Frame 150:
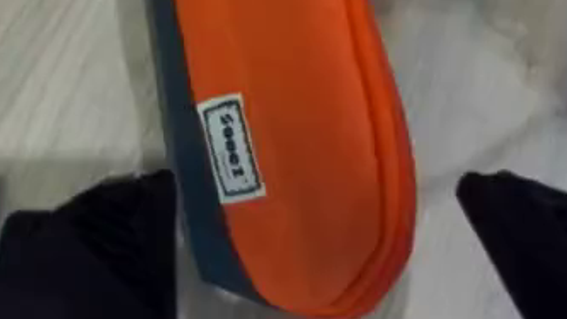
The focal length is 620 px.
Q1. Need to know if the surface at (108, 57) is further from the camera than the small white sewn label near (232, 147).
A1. Yes.

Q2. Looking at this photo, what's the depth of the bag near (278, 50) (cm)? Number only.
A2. 19.6

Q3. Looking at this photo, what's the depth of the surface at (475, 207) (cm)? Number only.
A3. 19.0

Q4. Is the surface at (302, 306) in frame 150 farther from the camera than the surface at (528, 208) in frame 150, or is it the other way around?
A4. surface at (302, 306) in frame 150

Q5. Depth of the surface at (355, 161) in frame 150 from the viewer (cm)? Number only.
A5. 19.2

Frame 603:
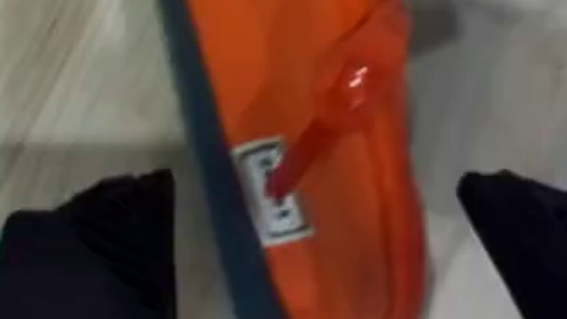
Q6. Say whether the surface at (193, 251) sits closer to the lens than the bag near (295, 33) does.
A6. No.

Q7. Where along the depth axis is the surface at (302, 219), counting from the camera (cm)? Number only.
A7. 20.7

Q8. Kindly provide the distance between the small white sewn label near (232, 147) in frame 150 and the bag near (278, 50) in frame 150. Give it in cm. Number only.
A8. 3.7

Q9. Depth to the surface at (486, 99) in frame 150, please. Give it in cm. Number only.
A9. 32.6

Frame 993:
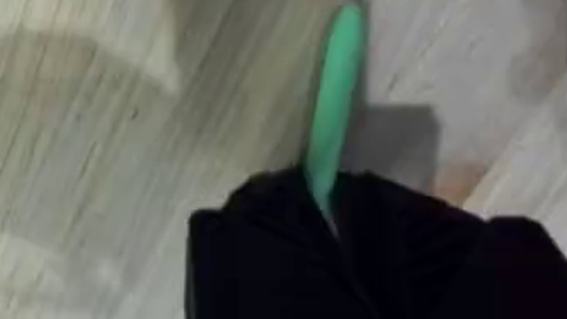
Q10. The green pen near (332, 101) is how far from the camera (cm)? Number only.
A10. 19.6

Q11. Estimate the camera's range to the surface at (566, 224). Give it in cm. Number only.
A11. 24.1

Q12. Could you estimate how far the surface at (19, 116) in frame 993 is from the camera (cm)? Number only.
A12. 18.3

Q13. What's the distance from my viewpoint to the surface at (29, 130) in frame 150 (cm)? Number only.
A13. 22.7

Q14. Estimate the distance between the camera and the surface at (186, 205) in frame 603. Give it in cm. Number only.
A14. 25.0

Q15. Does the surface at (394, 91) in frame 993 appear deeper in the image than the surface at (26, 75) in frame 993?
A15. Yes.

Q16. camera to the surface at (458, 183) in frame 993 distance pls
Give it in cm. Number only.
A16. 22.5

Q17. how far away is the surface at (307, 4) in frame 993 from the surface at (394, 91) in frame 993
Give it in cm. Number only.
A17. 4.1

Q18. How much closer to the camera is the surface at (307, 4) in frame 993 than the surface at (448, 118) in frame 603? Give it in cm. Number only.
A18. 11.2

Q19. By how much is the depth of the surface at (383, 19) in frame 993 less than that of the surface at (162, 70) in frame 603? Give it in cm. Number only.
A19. 5.8

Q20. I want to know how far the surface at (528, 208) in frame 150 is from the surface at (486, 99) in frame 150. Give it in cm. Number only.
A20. 15.6

